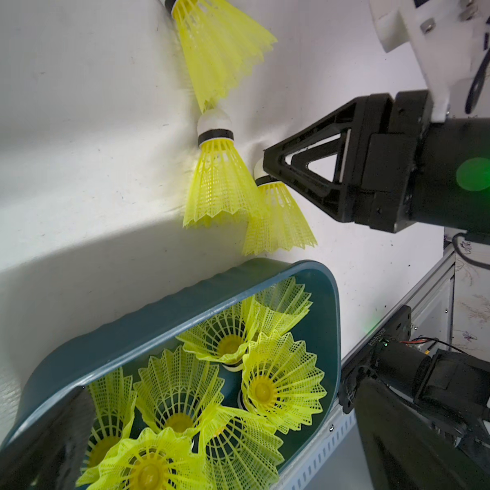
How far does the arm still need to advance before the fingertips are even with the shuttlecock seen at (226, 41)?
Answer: approximately 5 inches
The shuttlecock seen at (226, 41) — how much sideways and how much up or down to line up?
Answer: 0 inches left, then 4 inches up
